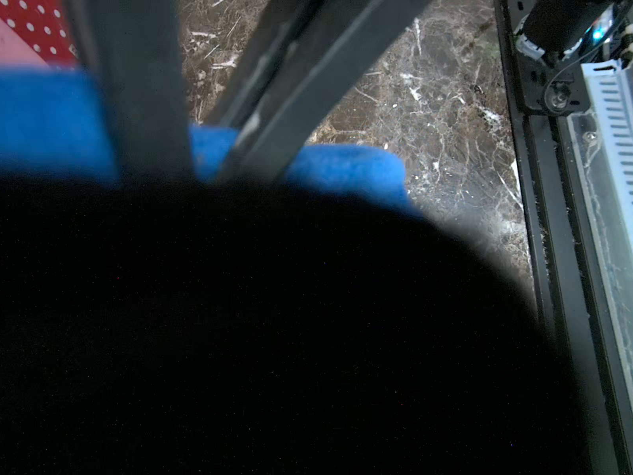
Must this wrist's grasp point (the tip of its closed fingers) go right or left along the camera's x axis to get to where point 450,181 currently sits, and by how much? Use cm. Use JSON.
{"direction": "right", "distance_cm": 15.2}

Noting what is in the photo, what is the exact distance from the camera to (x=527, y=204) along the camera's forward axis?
29.8 cm

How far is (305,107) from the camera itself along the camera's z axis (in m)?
0.049

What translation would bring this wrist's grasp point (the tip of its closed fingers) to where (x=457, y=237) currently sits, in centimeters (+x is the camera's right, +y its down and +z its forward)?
(15.0, -5.0, 18.9)

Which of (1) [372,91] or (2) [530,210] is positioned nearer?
(2) [530,210]

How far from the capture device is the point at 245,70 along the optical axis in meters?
0.060

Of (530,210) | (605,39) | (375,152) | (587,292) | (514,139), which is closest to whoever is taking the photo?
(375,152)

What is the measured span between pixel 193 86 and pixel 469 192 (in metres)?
0.368

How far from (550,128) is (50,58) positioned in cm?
57.5

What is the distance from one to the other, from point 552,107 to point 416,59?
0.164m

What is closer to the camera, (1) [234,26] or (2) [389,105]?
(2) [389,105]

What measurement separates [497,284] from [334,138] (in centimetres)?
22.7

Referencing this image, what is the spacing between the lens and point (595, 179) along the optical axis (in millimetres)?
295

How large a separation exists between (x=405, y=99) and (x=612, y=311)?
0.288m

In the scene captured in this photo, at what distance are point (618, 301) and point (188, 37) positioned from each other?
1.916ft

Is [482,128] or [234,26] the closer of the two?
[482,128]

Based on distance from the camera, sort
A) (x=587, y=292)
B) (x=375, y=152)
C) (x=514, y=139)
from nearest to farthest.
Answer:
(x=375, y=152) < (x=587, y=292) < (x=514, y=139)

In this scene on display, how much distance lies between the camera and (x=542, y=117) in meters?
0.323

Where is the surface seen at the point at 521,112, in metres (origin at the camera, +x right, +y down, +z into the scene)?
(0.243, -0.140, 0.326)

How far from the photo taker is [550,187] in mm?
299

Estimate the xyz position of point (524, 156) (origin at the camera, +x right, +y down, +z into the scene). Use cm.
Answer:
(23.4, -8.6, 31.0)

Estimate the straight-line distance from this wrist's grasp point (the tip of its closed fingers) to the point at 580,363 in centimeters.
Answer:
29.0

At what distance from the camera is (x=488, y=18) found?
37.2 centimetres

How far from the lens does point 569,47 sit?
1.065 feet

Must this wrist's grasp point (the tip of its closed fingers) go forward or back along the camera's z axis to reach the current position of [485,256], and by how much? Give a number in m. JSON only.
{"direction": "forward", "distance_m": 0.183}

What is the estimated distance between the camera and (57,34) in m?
0.286

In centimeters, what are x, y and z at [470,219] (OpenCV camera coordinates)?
(16.3, -1.8, 29.0)
